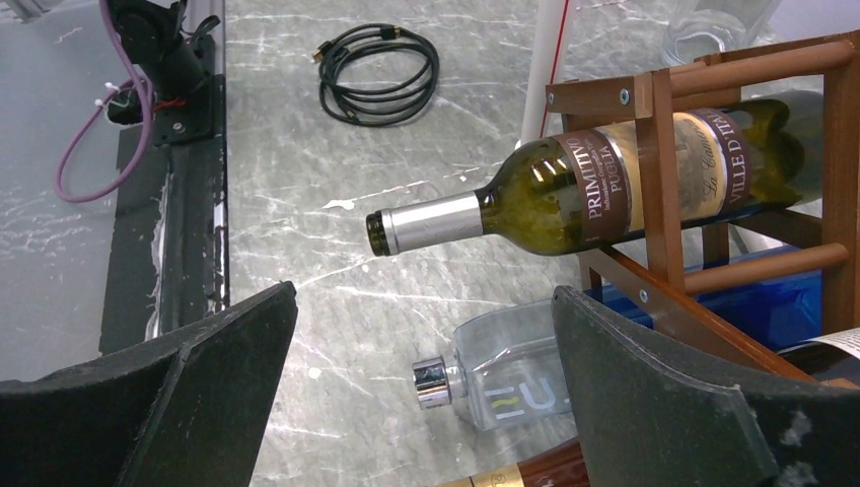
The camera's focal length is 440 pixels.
For the white label near <834, 339> and the green wine bottle near <560, 200>, the object farther from the fingertips of the gripper is the white label.
The way the rack near <640, 96> must go, vertically in the frame, to land at the white label near <834, 339> is down.
The sideways direction that takes the gripper toward the rack near <640, 96> is right.
